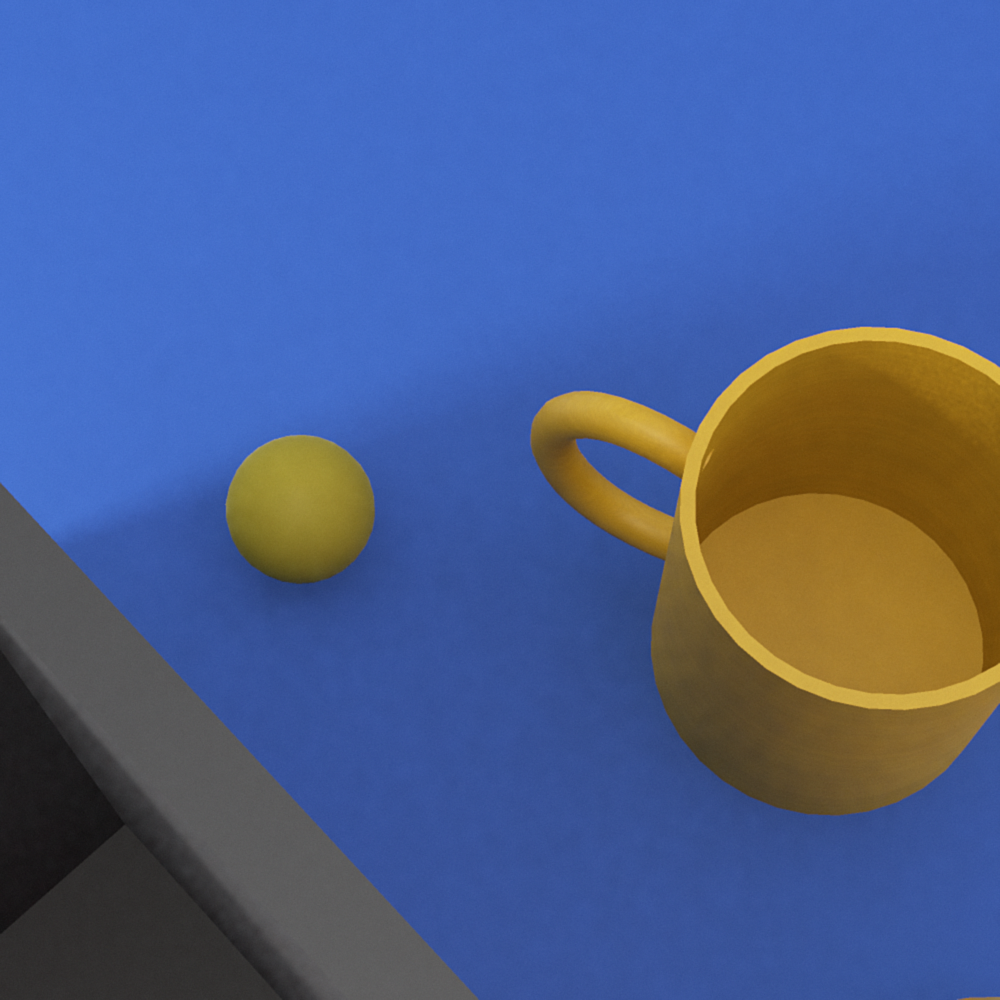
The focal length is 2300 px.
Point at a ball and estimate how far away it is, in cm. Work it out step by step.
Location: (300, 509)
Endpoints: (226, 509), (374, 509)
Size in the image = 374 − 226 = 148 px
True size ≈ 3.4 cm
Distance = focal length × true size ÷ size in the image = 2300 × 3.4 ÷ 148 = 52.8 cm
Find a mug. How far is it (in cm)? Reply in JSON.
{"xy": [816, 561], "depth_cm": 54.2}
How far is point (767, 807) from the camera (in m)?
0.525
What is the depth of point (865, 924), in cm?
51.6
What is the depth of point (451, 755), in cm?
53.0
